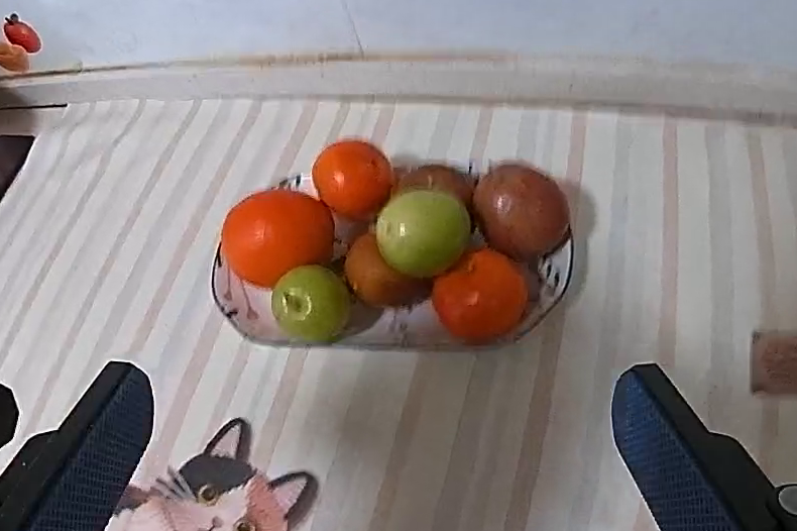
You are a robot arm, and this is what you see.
In reality, the green fruit at pixel [421, 229] is 2.3 inches wide.
A string stretched from the fruit plate at pixel [246, 307] to the green fruit at pixel [421, 229] would measure 6.7 inches.
Comparing the fruit plate with the green fruit at pixel [421, 229], the nearer to the camera is the green fruit.
